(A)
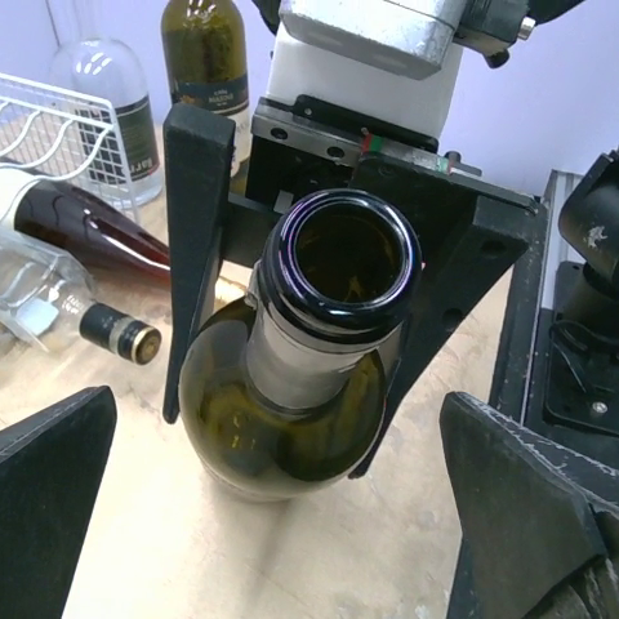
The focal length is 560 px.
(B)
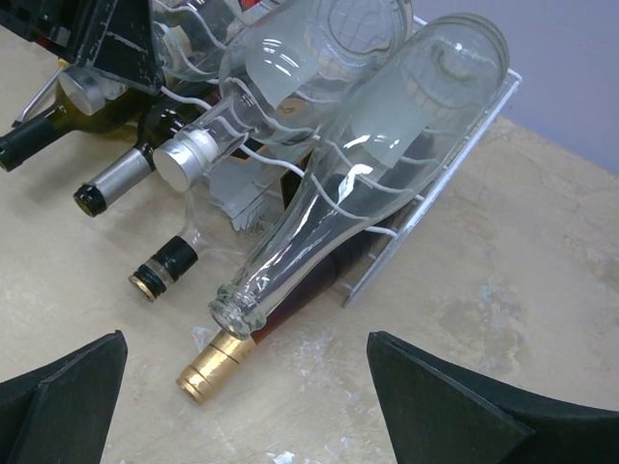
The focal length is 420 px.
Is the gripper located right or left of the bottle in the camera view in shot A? right
